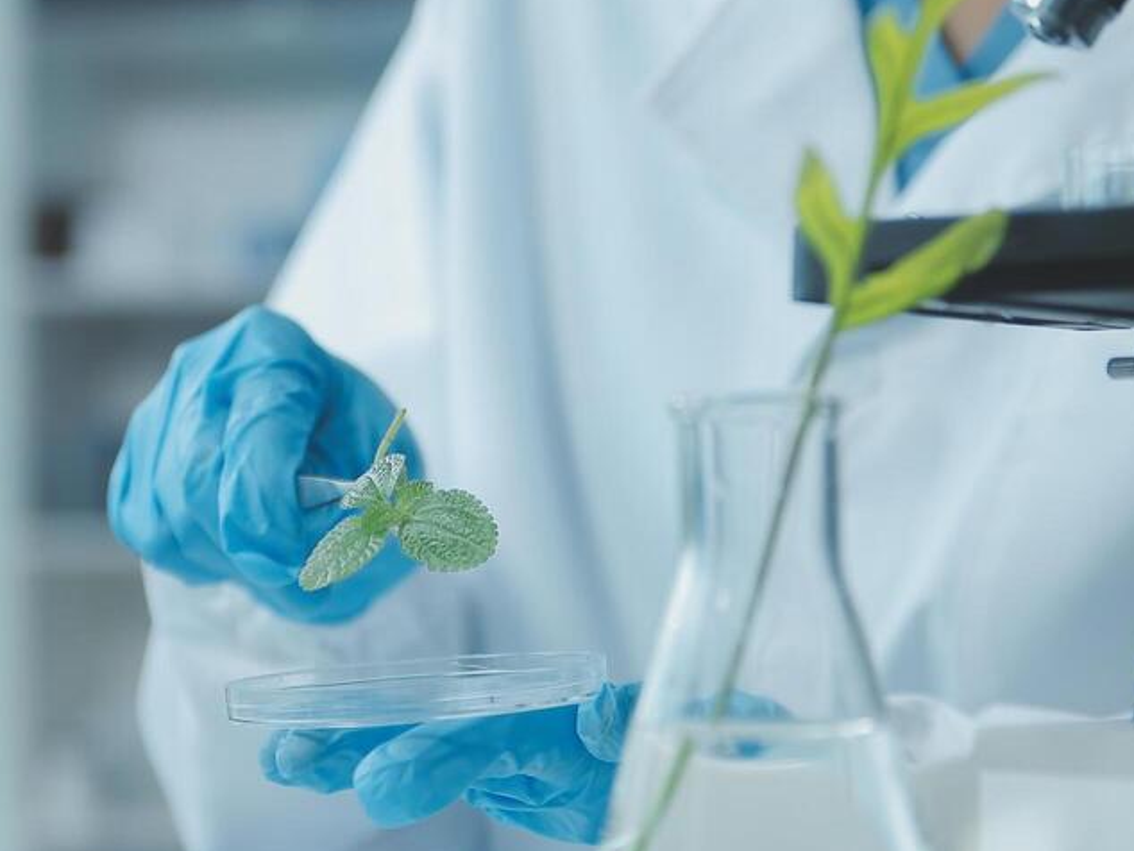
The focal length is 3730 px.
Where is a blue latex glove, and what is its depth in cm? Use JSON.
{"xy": [471, 764], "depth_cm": 96.8}
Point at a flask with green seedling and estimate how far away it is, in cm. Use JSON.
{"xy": [784, 737], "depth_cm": 79.5}
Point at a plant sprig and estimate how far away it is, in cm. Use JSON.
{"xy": [841, 317], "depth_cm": 79.7}
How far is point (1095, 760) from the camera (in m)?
0.846
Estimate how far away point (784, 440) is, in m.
0.786
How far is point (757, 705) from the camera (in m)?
0.795
